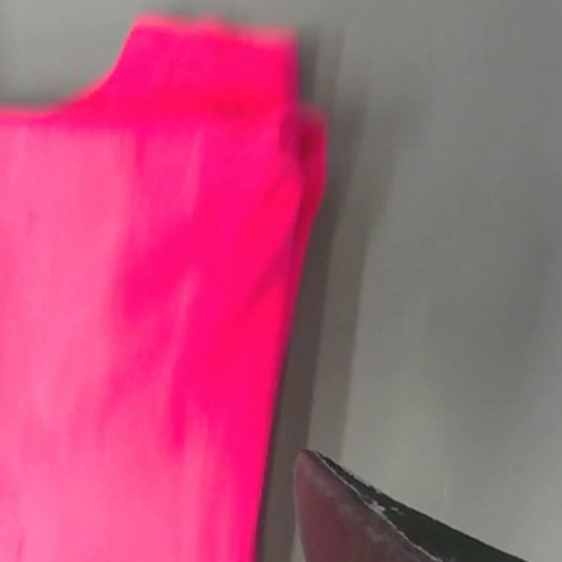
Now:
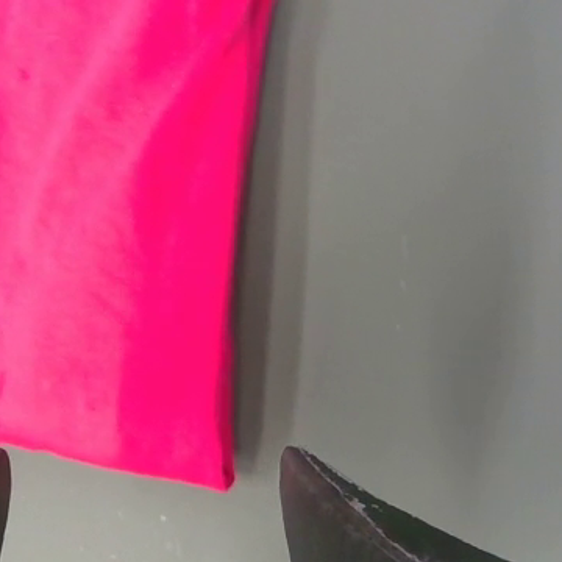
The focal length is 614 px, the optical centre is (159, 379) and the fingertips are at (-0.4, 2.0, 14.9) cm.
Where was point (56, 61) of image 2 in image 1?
[69, 210]
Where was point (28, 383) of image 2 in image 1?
[49, 552]
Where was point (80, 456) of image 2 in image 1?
out of view
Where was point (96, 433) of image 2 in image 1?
out of view
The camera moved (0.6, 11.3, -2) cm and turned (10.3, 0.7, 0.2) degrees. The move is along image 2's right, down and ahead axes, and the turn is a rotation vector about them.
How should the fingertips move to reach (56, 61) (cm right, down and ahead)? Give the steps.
Match in image 1: (69, 210)
Lens distortion: small
With the camera's turn undone = (69, 210) rotated by (-10.3, -0.7, -0.2) degrees = (64, 324)
Parallax in y = 324 − 61 = 263 px
Pixels from centre = 324 − 379 = -55 px
Depth = (focal length × move down − pixels from centre × move ahead) / parallax = (614 × 11.3 − (-55) × (-2)) / 263 = (6938.2 − 110) / 263 = 6828.2 / 263 = 26.0 cm
Right of the camera = (x − centre x) × depth / focal length = (56 − 159) × 26.0 / 614 = -4.4 cm
Down from the camera = (y − centre y) × depth / focal length = (61 − 379) × 26.0 / 614 = -13.5 cm
From the fingertips = (right, down, depth) − fingertips = (-4.4, -13.5, 26.0) − (-0.4, 2.0, 14.9) = (-4.0, -15.5, 11.1) cm
Between the fingers? no
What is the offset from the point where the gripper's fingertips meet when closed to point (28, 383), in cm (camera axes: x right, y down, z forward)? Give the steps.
Match in image 1: (49, 552)
Lens distortion: small
With the camera's turn undone = (49, 552) rotated by (-10.3, -0.7, -0.2) degrees = (34, 680)
Parallax in y = 680 − 383 = 297 px
Pixels from centre = 680 − 379 = 301 px
Depth = (focal length × move down − pixels from centre × move ahead) / parallax = (614 × 11.3 − 301 × (-2)) / 297 = (6938.2 − (-602)) / 297 = 7540.2 / 297 = 25.4 cm
Right of the camera = (x − centre x) × depth / focal length = (28 − 159) × 25.4 / 614 = -5.4 cm
Down from the camera = (y − centre y) × depth / focal length = (383 − 379) × 25.4 / 614 = 0.2 cm
From the fingertips = (right, down, depth) − fingertips = (-5.4, 0.2, 25.4) − (-0.4, 2.0, 14.9) = (-5.0, -1.8, 10.5) cm
Between the fingers? no
